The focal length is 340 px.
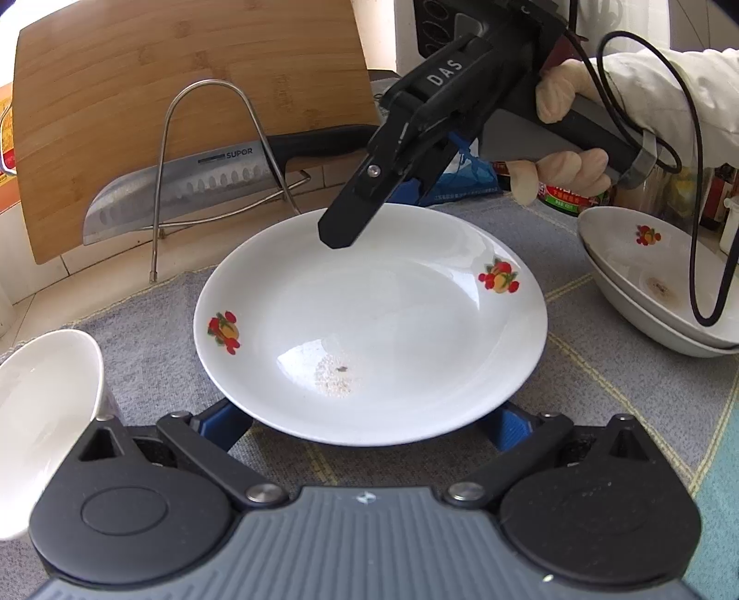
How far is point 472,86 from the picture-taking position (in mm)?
118

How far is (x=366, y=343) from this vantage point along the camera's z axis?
175 mm

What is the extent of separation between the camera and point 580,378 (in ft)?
0.527

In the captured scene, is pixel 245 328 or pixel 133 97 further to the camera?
pixel 133 97

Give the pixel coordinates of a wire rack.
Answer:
(203, 153)

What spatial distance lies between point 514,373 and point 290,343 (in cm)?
10.7

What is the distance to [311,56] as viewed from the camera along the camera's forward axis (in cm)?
26.4

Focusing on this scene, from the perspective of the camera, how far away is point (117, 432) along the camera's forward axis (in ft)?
0.239

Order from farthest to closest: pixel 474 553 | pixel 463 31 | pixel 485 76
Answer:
pixel 463 31 → pixel 485 76 → pixel 474 553

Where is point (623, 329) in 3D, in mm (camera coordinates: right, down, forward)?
(176, 13, 186)

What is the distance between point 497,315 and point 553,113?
12.1cm

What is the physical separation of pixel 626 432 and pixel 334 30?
15.26 inches

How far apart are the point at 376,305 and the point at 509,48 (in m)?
0.162

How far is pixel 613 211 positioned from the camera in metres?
0.244

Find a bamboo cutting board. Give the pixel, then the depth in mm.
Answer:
(154, 69), 198 mm

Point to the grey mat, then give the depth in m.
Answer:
(153, 333), 0.201 m

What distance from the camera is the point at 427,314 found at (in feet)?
0.635

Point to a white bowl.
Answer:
(42, 369)

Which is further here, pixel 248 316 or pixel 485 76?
pixel 248 316

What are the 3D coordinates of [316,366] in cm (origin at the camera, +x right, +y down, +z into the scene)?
(-2.4, 2.7, 16.1)

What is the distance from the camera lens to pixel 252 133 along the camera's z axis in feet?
0.837

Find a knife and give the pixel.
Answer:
[208, 180]
